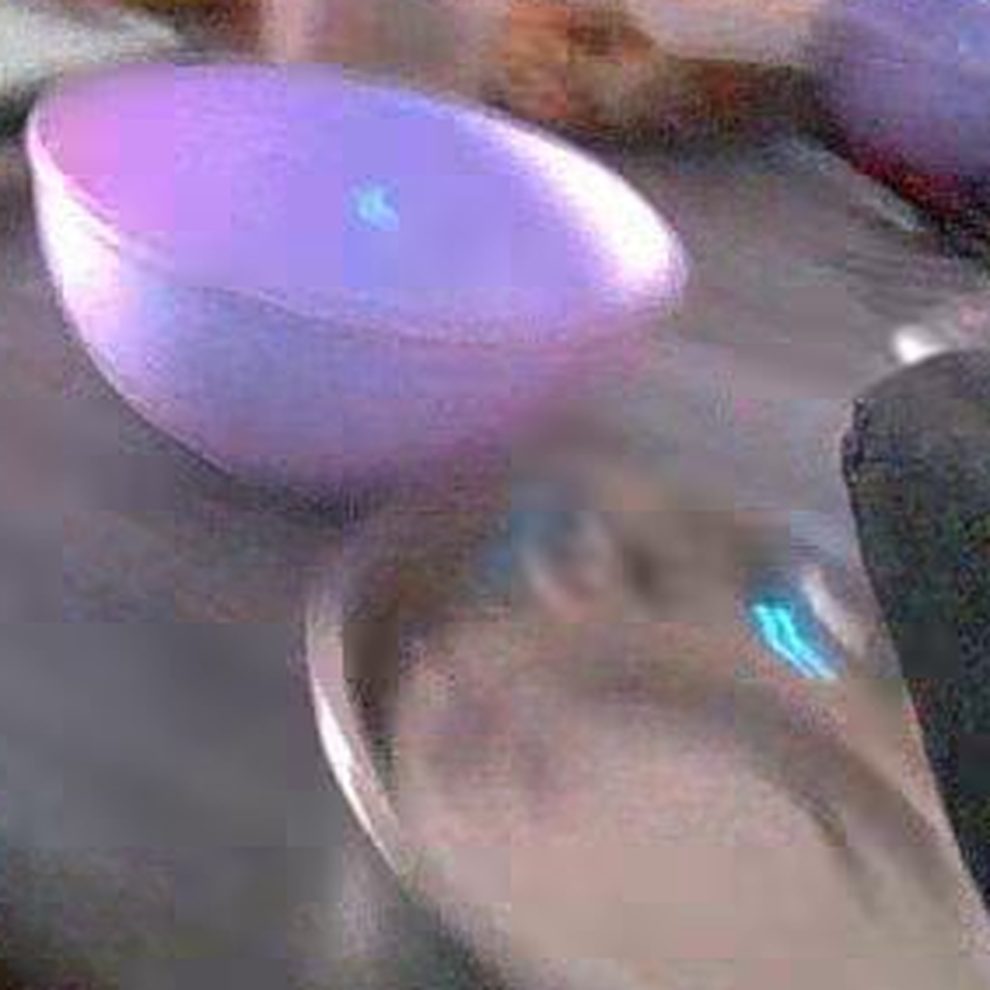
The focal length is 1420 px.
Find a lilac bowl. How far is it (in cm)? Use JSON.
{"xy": [344, 257], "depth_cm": 34.7}
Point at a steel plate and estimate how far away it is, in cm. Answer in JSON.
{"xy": [673, 799], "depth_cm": 23.2}
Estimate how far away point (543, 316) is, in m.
0.314
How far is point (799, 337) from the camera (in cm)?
41.8
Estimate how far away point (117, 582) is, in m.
0.265
